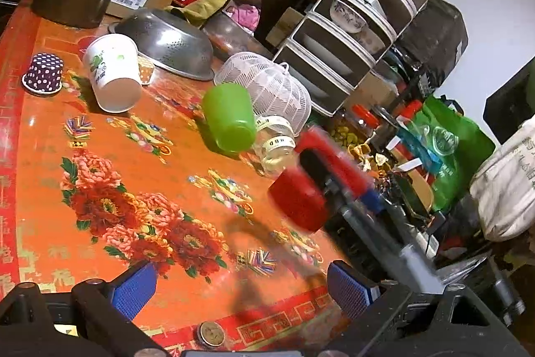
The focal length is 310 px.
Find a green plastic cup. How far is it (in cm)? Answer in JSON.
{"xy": [230, 117], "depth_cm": 38.3}
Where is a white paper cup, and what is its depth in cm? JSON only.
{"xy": [114, 71], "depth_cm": 28.6}
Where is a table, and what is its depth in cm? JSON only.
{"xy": [33, 190], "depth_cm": 19.4}
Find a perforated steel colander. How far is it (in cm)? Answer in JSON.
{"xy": [168, 42], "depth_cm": 51.1}
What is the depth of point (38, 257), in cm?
16.5
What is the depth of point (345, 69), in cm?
74.9
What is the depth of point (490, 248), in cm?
63.7
